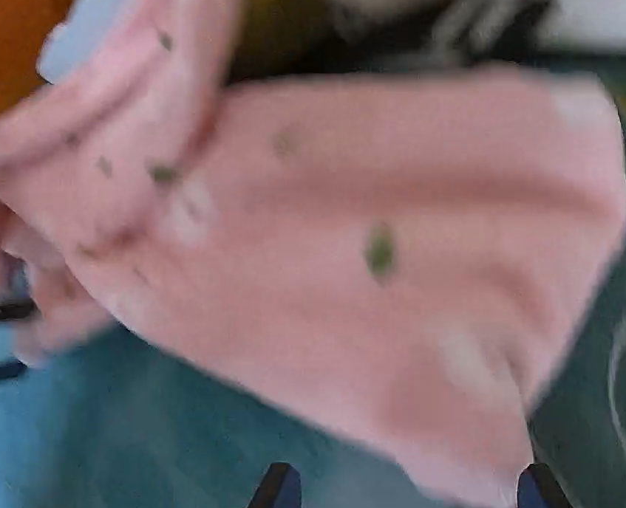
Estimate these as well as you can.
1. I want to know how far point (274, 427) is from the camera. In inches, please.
About 8.8 in.
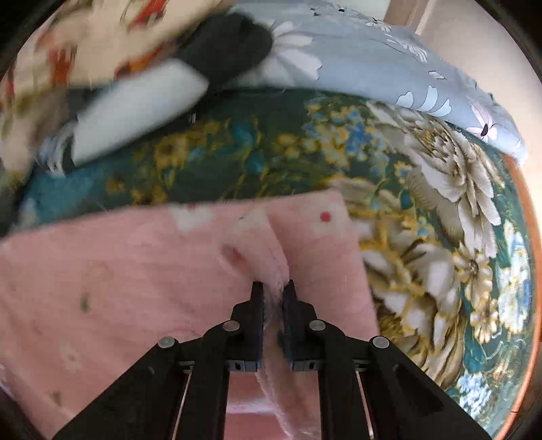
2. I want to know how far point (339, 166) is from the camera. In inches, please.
About 6.8 in.
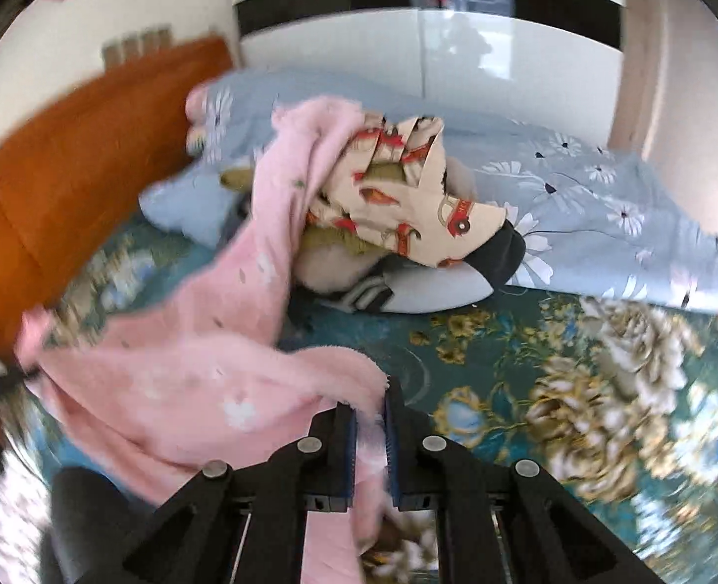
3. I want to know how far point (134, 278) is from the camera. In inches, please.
About 25.6 in.
